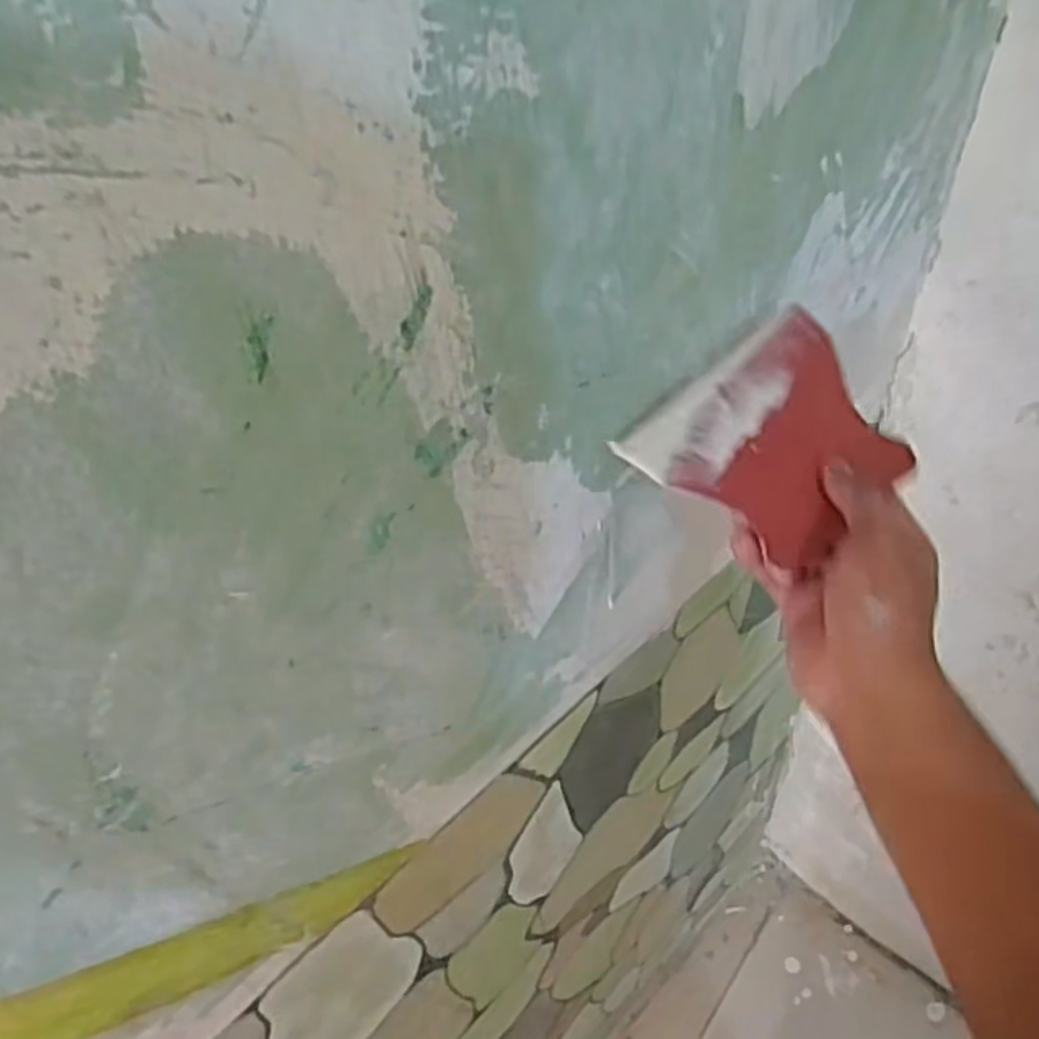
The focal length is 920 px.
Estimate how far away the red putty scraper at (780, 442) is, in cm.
45.6
